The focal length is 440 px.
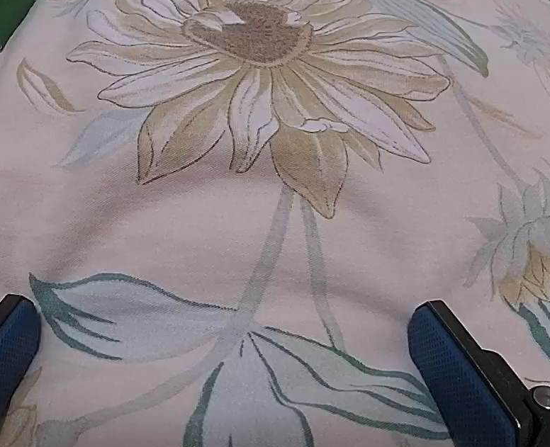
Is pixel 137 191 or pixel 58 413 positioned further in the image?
pixel 137 191

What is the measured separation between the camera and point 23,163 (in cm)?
11.1

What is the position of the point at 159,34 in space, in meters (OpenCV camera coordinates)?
(-0.042, -0.069, 0.146)

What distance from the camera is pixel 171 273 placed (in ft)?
0.314

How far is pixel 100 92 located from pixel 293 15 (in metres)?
0.082

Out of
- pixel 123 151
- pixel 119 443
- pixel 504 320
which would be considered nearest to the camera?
pixel 119 443

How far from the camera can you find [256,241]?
0.334 feet

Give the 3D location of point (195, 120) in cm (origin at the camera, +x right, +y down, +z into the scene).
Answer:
(-2.3, -3.0, 12.3)

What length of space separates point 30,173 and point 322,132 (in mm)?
84

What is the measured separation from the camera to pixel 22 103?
0.125m

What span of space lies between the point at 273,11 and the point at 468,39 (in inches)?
3.37

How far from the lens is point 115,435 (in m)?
0.074

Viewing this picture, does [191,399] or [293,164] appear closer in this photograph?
[191,399]

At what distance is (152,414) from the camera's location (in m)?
0.077

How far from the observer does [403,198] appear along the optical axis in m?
0.112

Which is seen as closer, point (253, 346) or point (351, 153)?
point (253, 346)

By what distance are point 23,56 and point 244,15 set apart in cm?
8.9

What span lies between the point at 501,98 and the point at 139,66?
131 millimetres

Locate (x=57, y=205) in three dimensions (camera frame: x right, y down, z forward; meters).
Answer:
(-0.056, -0.004, 0.103)

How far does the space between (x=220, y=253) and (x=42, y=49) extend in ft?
0.372

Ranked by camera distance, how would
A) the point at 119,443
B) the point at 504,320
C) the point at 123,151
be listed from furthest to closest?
the point at 123,151, the point at 504,320, the point at 119,443

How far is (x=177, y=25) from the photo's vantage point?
0.149 meters

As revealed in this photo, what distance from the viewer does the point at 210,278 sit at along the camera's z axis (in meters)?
0.096
